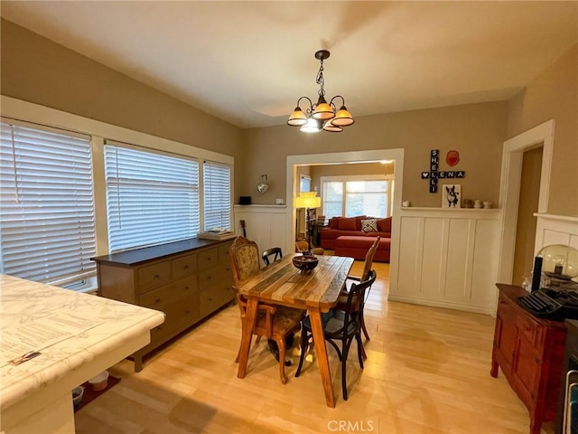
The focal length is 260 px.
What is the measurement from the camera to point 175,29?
1826mm

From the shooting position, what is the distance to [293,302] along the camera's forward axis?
180cm

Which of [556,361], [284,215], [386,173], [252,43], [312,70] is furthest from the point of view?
[386,173]

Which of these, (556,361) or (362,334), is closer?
(556,361)

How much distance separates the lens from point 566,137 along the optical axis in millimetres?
2035

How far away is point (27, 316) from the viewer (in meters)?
1.02

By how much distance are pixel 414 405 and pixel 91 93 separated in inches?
140

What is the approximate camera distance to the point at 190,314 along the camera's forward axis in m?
2.72

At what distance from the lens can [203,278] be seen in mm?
2918

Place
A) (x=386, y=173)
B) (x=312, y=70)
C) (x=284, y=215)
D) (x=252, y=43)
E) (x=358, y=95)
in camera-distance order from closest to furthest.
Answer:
1. (x=252, y=43)
2. (x=312, y=70)
3. (x=358, y=95)
4. (x=284, y=215)
5. (x=386, y=173)

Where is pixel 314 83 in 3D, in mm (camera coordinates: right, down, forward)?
(264, -1368, 2664)

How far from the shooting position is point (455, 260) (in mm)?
3355

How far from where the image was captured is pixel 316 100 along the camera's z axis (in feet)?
10.4

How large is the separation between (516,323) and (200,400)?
7.50 feet

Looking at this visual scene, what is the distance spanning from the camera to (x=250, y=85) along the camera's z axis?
2.73 m

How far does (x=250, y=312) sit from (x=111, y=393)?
1.16 m

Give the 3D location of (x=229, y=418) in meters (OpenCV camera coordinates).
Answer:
(-0.39, 1.33, 1.71)

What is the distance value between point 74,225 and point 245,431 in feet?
6.79

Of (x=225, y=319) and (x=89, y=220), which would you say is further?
(x=225, y=319)

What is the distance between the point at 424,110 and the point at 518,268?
7.38 feet

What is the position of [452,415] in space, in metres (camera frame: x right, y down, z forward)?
(1.10, 1.33, 1.74)

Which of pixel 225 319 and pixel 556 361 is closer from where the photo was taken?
pixel 556 361

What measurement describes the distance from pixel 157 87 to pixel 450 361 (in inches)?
155
